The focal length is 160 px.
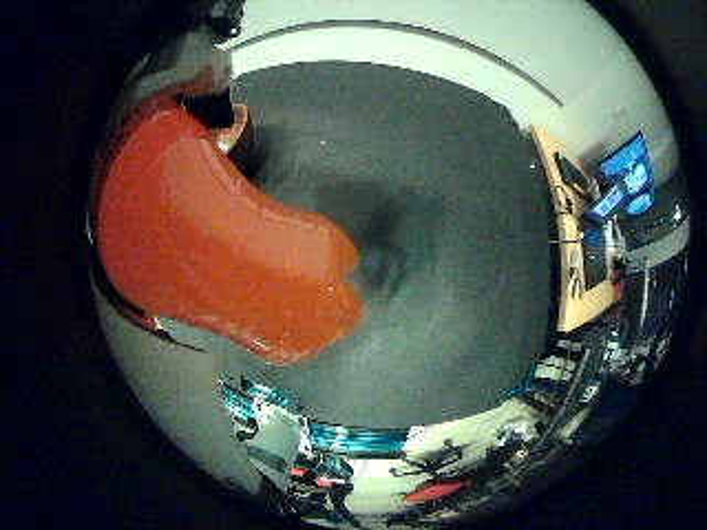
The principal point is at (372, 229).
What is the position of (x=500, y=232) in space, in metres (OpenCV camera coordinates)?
(0.222, 0.024, 0.275)

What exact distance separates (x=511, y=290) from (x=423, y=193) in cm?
24.3

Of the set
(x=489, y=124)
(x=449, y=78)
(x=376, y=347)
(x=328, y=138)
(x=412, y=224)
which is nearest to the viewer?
(x=376, y=347)

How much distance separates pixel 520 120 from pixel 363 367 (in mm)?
942

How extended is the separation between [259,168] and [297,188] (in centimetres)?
10.8

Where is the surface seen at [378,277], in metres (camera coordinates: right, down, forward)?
(-0.005, 0.082, 0.236)

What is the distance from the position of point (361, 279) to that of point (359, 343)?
0.307 ft

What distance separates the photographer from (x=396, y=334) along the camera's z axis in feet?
0.687

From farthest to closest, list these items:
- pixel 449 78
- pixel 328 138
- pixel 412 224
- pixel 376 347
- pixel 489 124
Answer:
1. pixel 449 78
2. pixel 489 124
3. pixel 328 138
4. pixel 412 224
5. pixel 376 347

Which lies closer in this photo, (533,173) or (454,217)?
(454,217)

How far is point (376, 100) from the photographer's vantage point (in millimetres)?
377

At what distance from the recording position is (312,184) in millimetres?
278

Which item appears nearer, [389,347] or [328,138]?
[389,347]

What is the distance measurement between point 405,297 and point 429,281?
44mm

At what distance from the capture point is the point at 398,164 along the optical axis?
0.306 metres

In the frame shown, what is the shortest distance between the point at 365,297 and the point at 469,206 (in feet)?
0.779

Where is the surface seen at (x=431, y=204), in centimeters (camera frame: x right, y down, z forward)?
(8.6, -2.8, 28.4)

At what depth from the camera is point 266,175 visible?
0.276m

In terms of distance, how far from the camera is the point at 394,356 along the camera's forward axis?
198 mm

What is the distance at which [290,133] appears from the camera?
0.318m

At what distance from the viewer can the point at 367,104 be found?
36.7 cm

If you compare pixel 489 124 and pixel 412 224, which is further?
pixel 489 124

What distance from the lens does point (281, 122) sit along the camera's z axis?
32.9cm
